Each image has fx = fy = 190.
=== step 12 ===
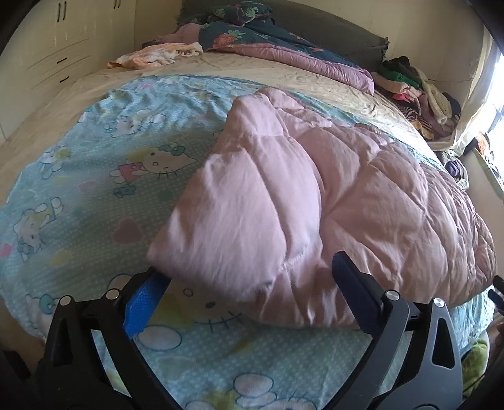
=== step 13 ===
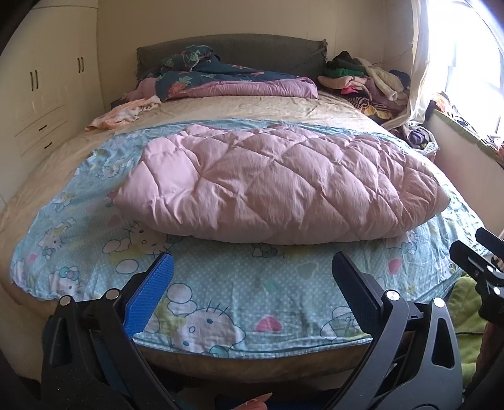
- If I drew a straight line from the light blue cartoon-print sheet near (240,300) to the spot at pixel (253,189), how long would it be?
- 5.3 inches
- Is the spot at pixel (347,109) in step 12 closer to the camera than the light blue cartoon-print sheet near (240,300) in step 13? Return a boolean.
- false
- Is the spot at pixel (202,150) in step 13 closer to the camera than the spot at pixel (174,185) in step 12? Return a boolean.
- false
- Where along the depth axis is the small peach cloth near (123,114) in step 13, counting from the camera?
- 34.1 inches
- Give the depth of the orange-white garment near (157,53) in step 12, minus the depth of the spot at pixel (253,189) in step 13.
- 17.0 inches
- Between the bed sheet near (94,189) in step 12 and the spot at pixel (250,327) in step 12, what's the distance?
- 9.4 inches
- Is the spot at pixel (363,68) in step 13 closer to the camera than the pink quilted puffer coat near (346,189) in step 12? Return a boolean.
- false
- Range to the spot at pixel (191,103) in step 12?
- 14.6 inches
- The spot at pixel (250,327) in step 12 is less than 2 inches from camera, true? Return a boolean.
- false
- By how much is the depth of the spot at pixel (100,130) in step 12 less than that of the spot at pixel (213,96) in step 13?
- 36.5 inches
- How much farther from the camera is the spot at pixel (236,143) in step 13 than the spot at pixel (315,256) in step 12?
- 7.7 inches
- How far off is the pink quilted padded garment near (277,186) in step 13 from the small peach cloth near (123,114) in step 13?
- 44.0 inches
